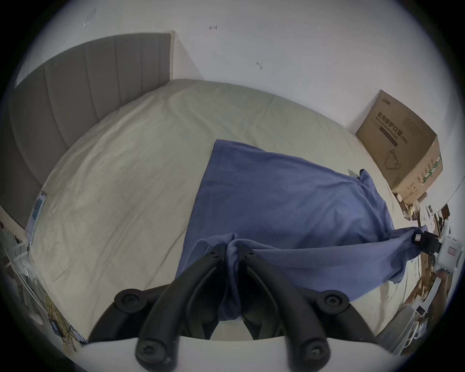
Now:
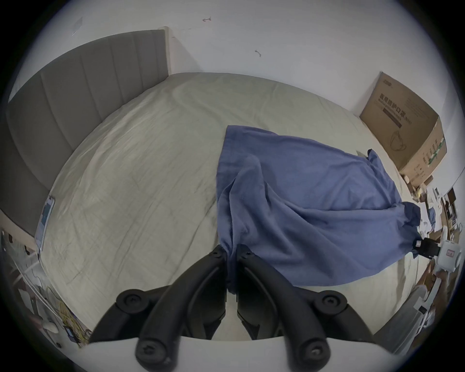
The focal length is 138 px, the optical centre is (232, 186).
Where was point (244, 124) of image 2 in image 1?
[233, 139]
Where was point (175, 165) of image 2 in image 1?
[160, 177]
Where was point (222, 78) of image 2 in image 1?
[221, 89]
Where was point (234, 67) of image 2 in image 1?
[234, 78]
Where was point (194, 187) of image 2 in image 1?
[175, 202]
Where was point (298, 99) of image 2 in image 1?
[294, 115]
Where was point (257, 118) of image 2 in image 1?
[248, 134]
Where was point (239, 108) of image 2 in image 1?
[231, 122]
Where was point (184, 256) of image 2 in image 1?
[159, 268]
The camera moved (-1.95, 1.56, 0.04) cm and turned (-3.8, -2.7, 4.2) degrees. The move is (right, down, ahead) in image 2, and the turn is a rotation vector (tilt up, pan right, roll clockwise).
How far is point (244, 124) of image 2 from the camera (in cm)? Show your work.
In image 1: (233, 139)
Lens distortion: small
Without the rotation = (233, 139) rotated by (3.8, 2.7, -4.2) degrees = (236, 128)
Shift in x = 236 - 244 = -8 px, too small to triangulate
Depth by eye ~ 32.0 cm
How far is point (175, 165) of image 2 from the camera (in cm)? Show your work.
In image 1: (160, 177)
Lens distortion: too large to triangulate
Depth by eye ~ 23.1 cm
